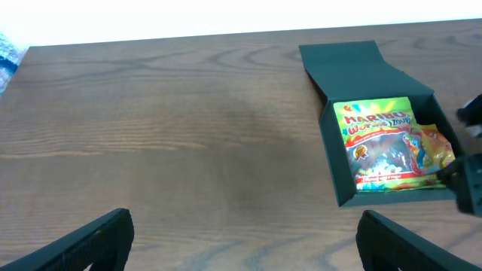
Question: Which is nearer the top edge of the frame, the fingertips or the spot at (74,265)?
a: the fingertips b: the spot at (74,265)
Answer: a

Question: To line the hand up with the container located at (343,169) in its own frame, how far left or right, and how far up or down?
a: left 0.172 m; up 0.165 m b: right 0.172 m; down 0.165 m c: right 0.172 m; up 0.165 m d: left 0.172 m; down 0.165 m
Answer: b

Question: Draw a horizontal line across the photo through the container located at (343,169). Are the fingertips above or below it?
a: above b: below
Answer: b

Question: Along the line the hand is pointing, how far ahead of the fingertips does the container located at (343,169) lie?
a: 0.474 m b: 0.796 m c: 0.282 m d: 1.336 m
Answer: c

